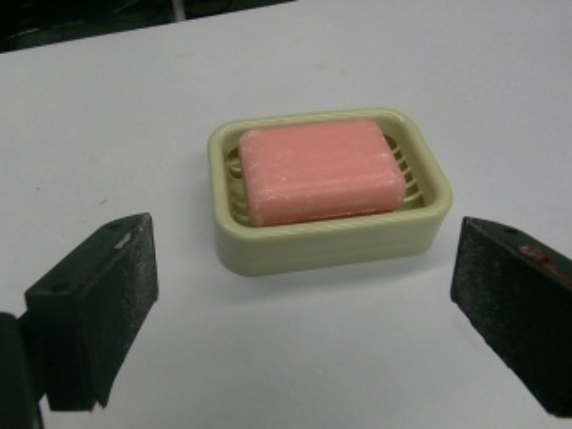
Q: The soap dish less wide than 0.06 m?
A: no
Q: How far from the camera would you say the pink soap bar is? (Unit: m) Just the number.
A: 0.187
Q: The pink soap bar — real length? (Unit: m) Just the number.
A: 0.074
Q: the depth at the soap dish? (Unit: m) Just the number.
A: 0.185
